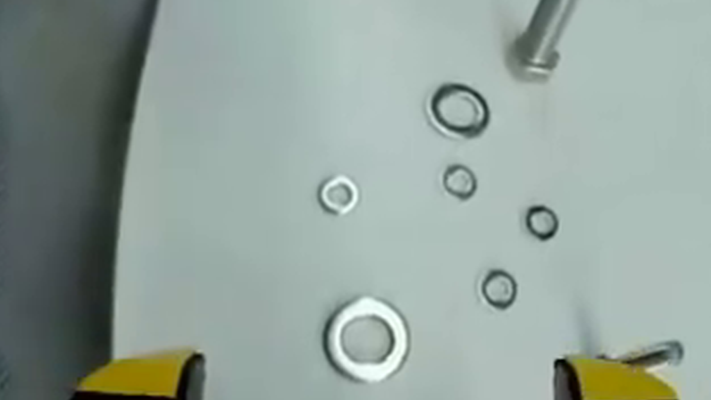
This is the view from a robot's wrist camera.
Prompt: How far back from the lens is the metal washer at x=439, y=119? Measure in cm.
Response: The photo places the metal washer at x=439, y=119 at a depth of 25.3 centimeters.

